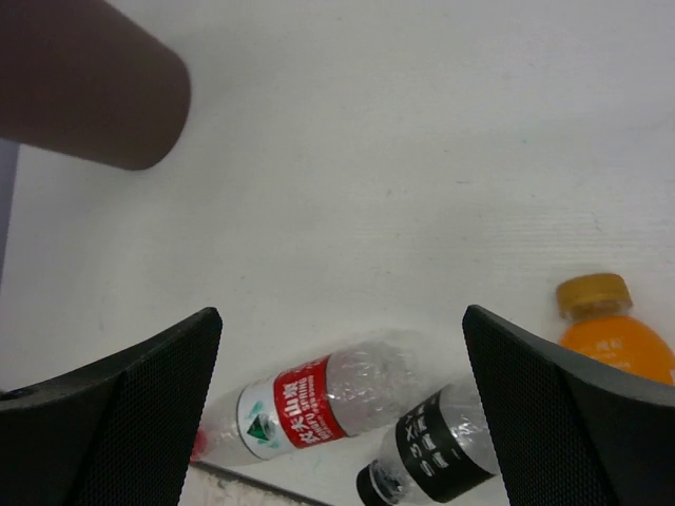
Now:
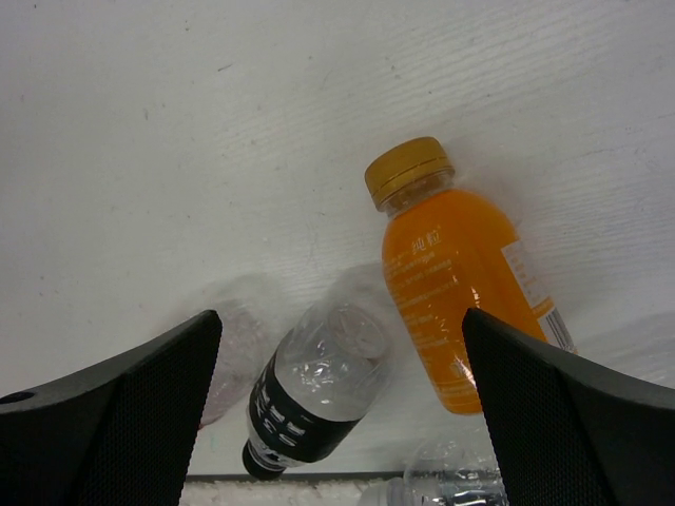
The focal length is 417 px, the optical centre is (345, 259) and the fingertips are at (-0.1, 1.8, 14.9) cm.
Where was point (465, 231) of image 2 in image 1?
[643, 348]
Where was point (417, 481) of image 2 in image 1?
out of view
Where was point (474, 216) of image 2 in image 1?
[650, 340]
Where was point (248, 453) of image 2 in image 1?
[367, 477]
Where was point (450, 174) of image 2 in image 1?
[629, 306]
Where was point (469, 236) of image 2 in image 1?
[646, 352]
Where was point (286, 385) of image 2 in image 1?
[448, 420]
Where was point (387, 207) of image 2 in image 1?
[571, 314]
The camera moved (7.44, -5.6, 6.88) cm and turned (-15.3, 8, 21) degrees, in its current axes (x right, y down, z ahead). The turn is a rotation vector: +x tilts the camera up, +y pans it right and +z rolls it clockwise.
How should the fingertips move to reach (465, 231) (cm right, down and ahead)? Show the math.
Match in image 1: (643, 348)
Lens distortion: small
With the camera's turn undone = (643, 348) rotated by (15.3, -8, -21) degrees = (558, 141)
Disparity in x = 558 − 465 = 93 px
Pixels from centre = 558 − 345 = 213 px
Depth = (focal length × move right − pixels from centre × move ahead) / disparity = (417 × 7.44 − 213 × 6.88) / 93 = (3102.48 − 1465.44) / 93 = 1637.04 / 93 = 17.6 cm
Right of the camera = (x − centre x) × depth / focal length = (465 − 345) × 17.6 / 417 = 5.1 cm
Down from the camera = (y − centre y) × depth / focal length = (231 − 259) × 17.6 / 417 = -1.2 cm
From the fingertips = (right, down, depth) − fingertips = (5.1, -1.2, 17.6) − (-0.1, 1.8, 14.9) = (5.2, -3.0, 2.7) cm
Between the fingers? no
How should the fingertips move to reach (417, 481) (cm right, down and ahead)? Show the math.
Match in image 1: out of view, so can't triangulate
Estimated depth ≈ 25.9 cm
Right of the camera = (x − centre x) × depth / focal length = (417 − 345) × 25.9 / 417 = 4.5 cm
Down from the camera = (y − centre y) × depth / focal length = (481 − 259) × 25.9 / 417 = 13.8 cm
From the fingertips = (right, down, depth) − fingertips = (4.5, 13.8, 25.9) − (-0.1, 1.8, 14.9) = (4.6, 12.0, 11.0) cm
Between the fingers? no
